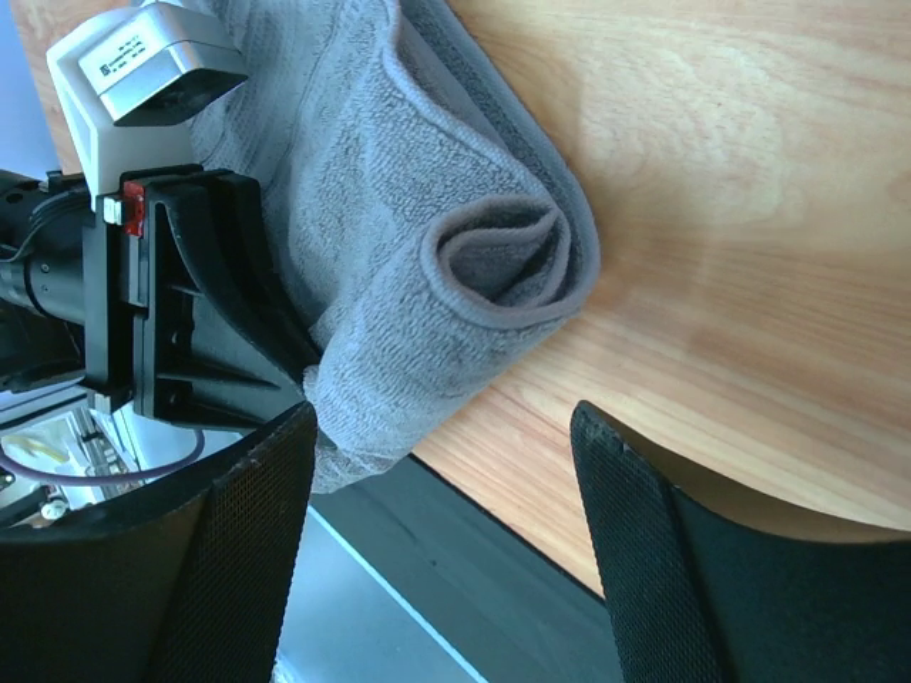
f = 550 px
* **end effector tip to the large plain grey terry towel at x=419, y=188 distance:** 73 mm.
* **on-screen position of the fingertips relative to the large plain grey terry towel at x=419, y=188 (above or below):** Below.
